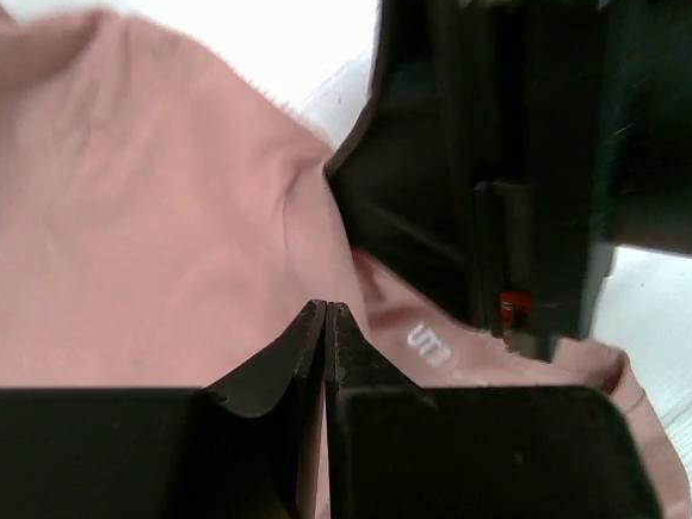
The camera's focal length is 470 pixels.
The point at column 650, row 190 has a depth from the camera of 7.9 centimeters.
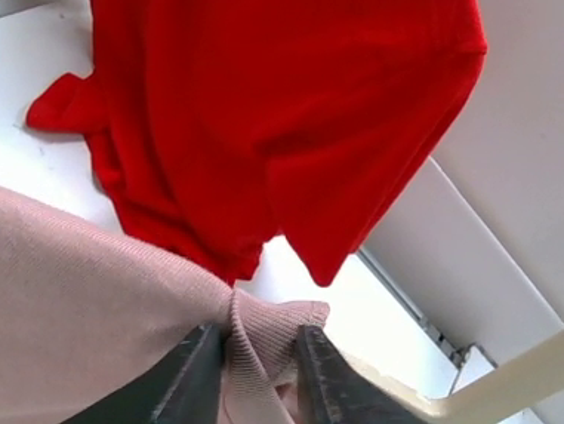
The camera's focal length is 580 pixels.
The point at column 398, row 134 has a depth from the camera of 45.7 centimeters.
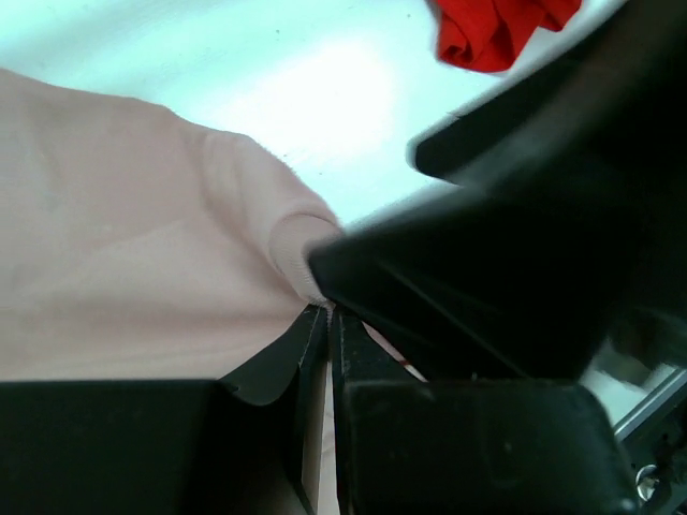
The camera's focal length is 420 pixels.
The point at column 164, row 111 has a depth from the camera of 28.1 centimeters.
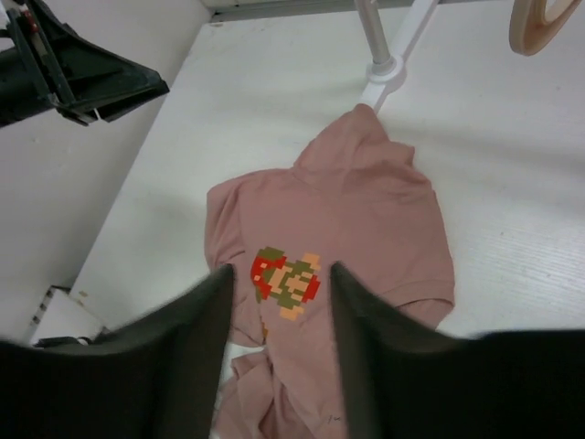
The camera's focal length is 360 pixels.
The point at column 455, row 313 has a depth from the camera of 41.4 centimeters.
